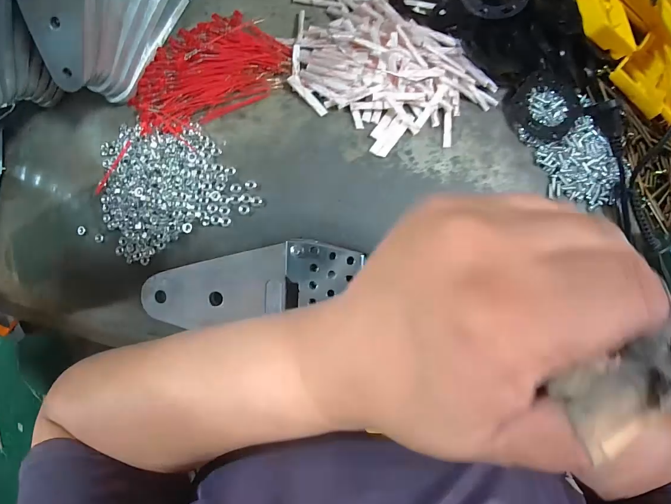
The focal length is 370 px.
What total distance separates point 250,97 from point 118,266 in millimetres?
154

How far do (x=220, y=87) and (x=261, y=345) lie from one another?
7.08 inches

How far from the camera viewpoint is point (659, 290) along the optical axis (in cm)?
6.5

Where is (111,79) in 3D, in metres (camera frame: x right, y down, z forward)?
(-0.153, -0.125, 0.200)

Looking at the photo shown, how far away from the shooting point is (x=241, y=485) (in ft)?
0.516

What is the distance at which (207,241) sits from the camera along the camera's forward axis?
23.6 cm

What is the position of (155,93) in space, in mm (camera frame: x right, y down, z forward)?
(-127, -117, 223)

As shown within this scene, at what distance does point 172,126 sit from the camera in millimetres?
229

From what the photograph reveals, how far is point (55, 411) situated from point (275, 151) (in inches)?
8.97

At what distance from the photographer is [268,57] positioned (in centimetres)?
22.9

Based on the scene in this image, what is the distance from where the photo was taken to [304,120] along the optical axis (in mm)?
242

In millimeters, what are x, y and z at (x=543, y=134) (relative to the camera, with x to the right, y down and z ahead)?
(159, -93, 238)

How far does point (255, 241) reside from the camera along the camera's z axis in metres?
0.239

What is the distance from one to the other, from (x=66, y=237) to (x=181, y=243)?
0.104 metres

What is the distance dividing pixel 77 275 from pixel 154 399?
15.1 cm

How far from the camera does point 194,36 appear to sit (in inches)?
8.70

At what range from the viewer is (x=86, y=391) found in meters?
0.161
